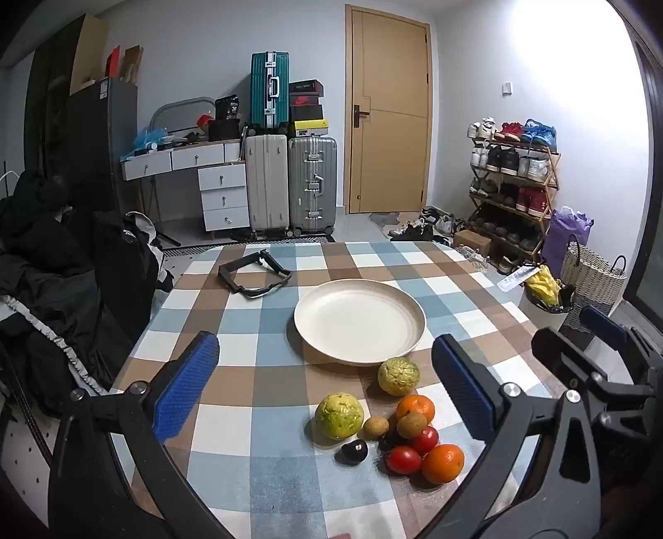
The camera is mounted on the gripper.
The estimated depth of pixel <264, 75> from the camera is 161.1 cm.
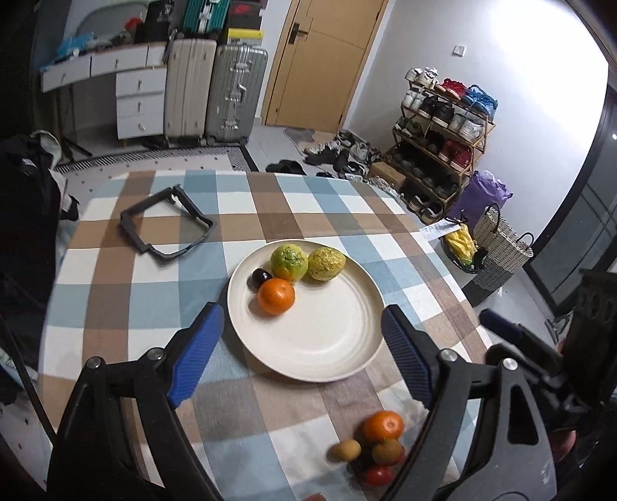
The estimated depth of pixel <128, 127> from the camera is 135.4 cm.
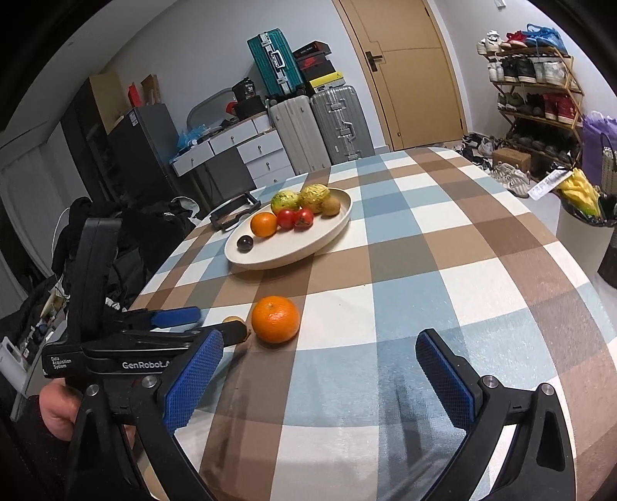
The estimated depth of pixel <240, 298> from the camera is 30.9 cm.
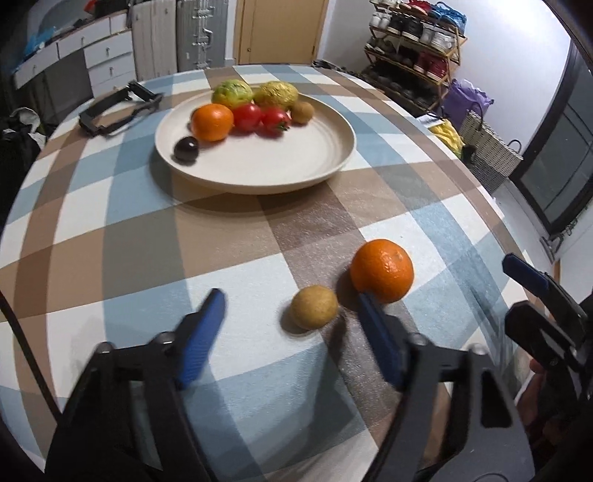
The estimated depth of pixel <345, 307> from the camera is 16.7 cm.
